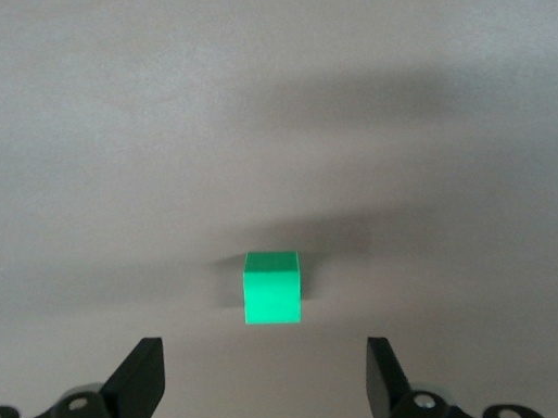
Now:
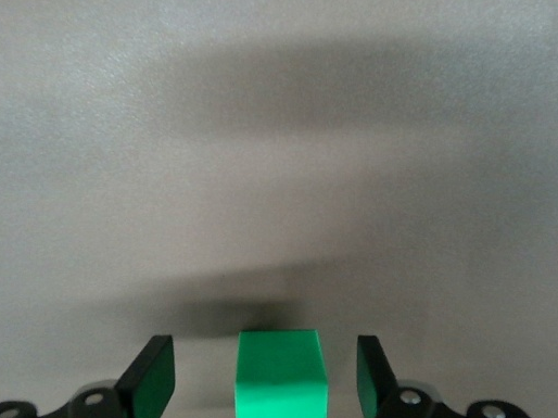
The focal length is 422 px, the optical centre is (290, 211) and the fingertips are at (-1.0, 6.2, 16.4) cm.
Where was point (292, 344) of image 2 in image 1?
[280, 256]
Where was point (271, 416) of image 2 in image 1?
[265, 296]
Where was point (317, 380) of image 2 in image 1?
[293, 270]
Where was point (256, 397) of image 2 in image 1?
[256, 282]
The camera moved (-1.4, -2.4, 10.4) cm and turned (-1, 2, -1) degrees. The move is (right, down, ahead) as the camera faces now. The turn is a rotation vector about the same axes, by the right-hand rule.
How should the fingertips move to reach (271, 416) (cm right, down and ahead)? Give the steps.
Match in image 1: (265, 296)
Lens distortion: small
With the camera's turn undone = (265, 296) rotated by (1, -2, 1) degrees = (249, 288)
Parallax in y = 288 − 416 = -128 px
Pixels from centre = 288 − 211 = 77 px
Depth = (focal length × move down − pixels from centre × move ahead) ÷ parallax = (422 × (-2.4) − 77 × 10.4) ÷ (-128) = (-1012.8 − 800.8) ÷ (-128) = -1813.6 ÷ (-128) = 14.2 cm
Right of the camera = (x − centre x) × depth ÷ focal length = (271 − 290) × 14.2 ÷ 422 = -0.6 cm
Down from the camera = (y − centre y) × depth ÷ focal length = (416 − 211) × 14.2 ÷ 422 = 6.9 cm
Offset = (right, down, depth) − fingertips = (-0.6, 6.9, 14.2) − (-1.0, 6.2, 16.4) = (0.4, 0.7, -2.2) cm
Is that point where the fingertips would close? yes
